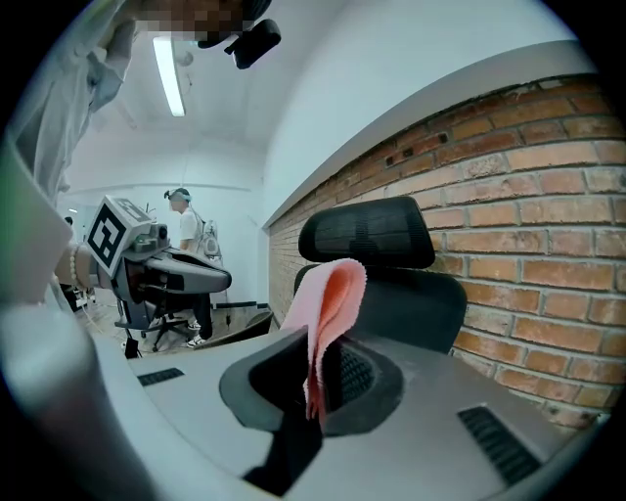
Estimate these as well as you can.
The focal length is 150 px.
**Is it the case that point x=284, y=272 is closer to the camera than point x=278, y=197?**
Nope

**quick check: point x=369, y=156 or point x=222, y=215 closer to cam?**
point x=369, y=156

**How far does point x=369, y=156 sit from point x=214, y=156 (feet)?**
9.1

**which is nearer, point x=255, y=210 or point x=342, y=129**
point x=342, y=129

